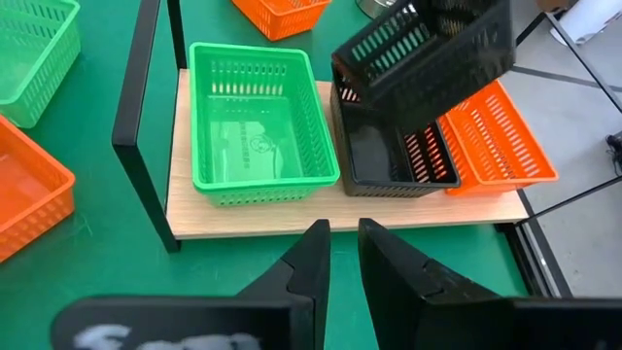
**To move the orange-red basket at column 500, row 157 off the picture by the shortest route, should it be slid right or left?
1. right
2. left**
1.

**Should the operator aim the camera further right or left to push the orange-red basket at column 500, row 157 out of the frame sooner?
1. right
2. left**
2.

